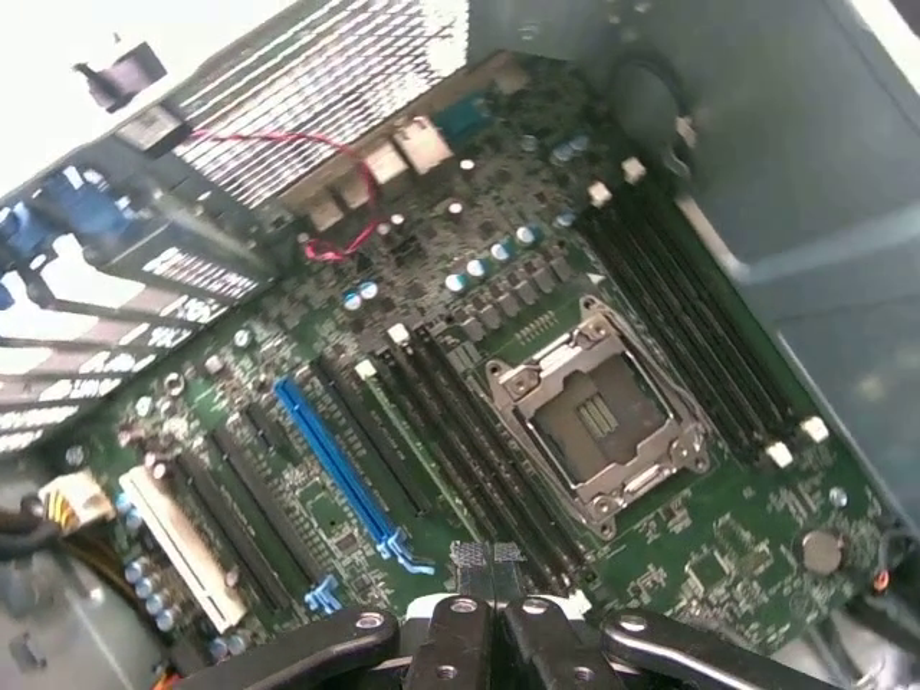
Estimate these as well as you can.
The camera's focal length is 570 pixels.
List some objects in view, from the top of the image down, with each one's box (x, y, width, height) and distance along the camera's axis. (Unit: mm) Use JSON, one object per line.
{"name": "green motherboard", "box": [45, 60, 839, 593], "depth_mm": 276}
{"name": "red wire", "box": [193, 129, 187, 133], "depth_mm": 281}
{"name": "silver CPU socket", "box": [486, 296, 224, 243], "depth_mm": 278}

